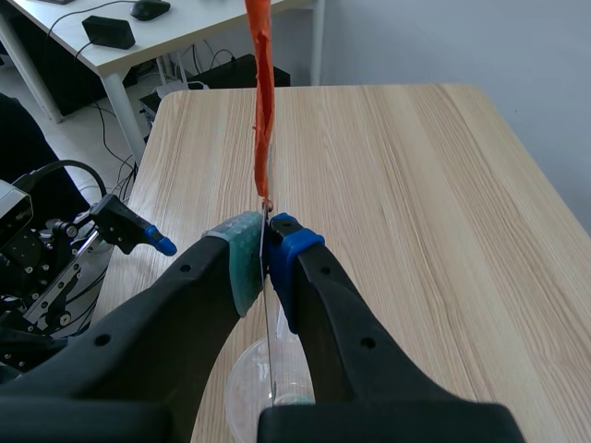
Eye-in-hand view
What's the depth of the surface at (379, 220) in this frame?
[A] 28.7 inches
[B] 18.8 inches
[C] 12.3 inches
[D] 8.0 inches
[B]
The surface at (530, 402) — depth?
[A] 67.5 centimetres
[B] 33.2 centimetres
[B]
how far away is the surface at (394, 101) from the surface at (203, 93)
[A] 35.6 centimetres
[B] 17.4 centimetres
[A]
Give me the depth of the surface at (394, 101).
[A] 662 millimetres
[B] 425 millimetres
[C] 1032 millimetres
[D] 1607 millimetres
[A]
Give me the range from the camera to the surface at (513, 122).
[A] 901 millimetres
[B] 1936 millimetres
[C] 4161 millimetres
[A]
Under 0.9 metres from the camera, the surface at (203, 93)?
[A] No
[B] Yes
[B]
